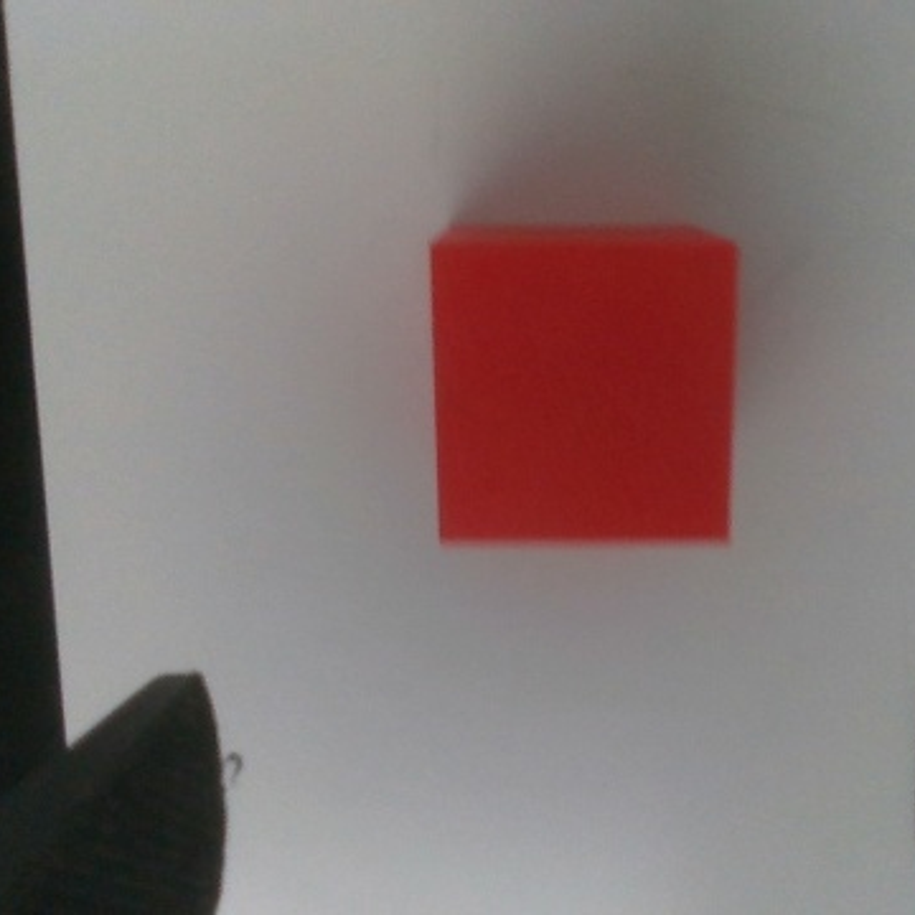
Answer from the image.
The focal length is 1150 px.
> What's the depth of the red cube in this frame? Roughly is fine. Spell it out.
eighteen centimetres
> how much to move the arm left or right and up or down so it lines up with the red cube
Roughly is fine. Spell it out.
zero centimetres to the right, two centimetres up
